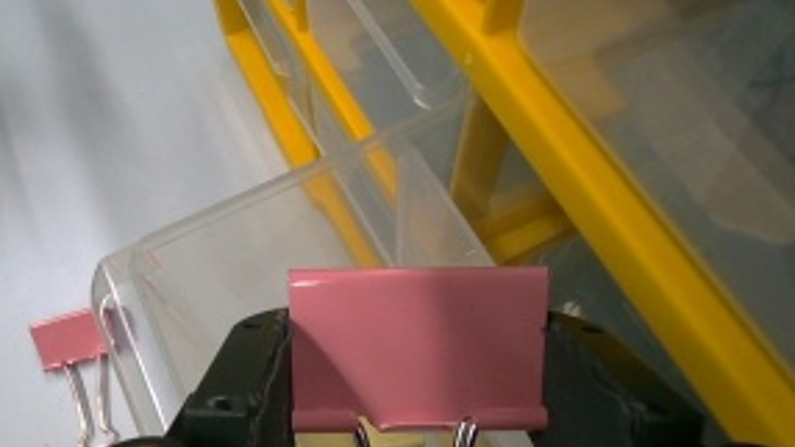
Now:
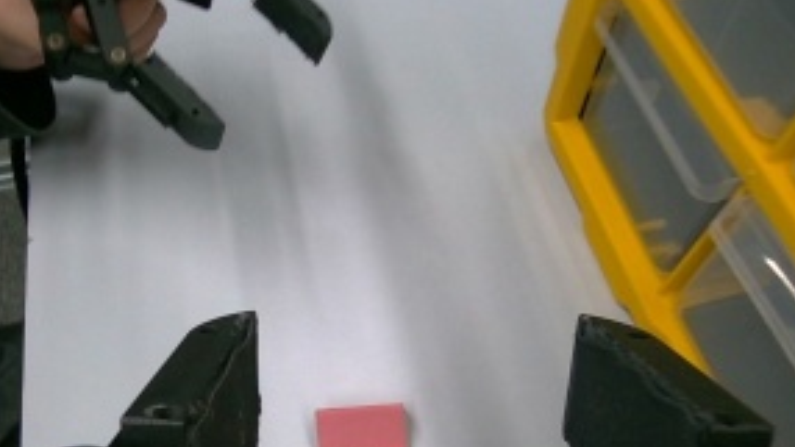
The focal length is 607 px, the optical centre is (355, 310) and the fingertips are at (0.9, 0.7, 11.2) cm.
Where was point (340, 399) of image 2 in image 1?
[59, 314]
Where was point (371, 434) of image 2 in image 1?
[81, 336]
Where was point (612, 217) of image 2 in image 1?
[277, 109]
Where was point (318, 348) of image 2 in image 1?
[41, 275]
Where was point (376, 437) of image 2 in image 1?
[87, 337]
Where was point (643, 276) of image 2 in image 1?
[302, 153]
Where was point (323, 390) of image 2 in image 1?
[48, 309]
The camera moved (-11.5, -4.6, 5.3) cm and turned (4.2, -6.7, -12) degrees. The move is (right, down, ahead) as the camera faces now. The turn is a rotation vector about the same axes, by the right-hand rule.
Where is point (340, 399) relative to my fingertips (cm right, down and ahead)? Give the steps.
In image 1: (59, 314)
Lens distortion: small
With the camera's turn undone = (59, 314) rotated by (-4.2, 6.7, 12) degrees = (143, 305)
Shift in x = 143 - 340 = -197 px
Pixels from centre = 143 - 355 = -212 px
Depth = (focal length * move right - pixels from centre * move ahead) / shift = (607 * (-11.5) - (-212) * 5.3) / (-197) = (-6980.5 - (-1123.6)) / (-197) = -5856.9 / (-197) = 29.7 cm
Right of the camera = (x - centre x) * depth / focal length = (340 - 355) * 29.7 / 607 = -0.7 cm
Down from the camera = (y - centre y) * depth / focal length = (399 - 310) * 29.7 / 607 = 4.4 cm
Offset = (right, down, depth) - fingertips = (-0.7, 4.4, 29.7) - (0.9, 0.7, 11.2) = (-1.6, 3.7, 18.5) cm
Between the fingers? no
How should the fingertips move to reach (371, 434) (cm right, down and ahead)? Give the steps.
In image 1: (81, 336)
Lens distortion: small
With the camera's turn undone = (81, 336) rotated by (-4.2, 6.7, 12) degrees = (158, 330)
Shift in x = 158 - 371 = -213 px
Pixels from centre = 158 - 355 = -197 px
Depth = (focal length * move right - pixels from centre * move ahead) / shift = (607 * (-11.5) - (-197) * 5.3) / (-213) = (-6980.5 - (-1044.1)) / (-213) = -5936.4 / (-213) = 27.9 cm
Right of the camera = (x - centre x) * depth / focal length = (371 - 355) * 27.9 / 607 = 0.7 cm
Down from the camera = (y - centre y) * depth / focal length = (434 - 310) * 27.9 / 607 = 5.7 cm
Offset = (right, down, depth) - fingertips = (0.7, 5.7, 27.9) - (0.9, 0.7, 11.2) = (-0.2, 5.0, 16.7) cm
Between the fingers? no
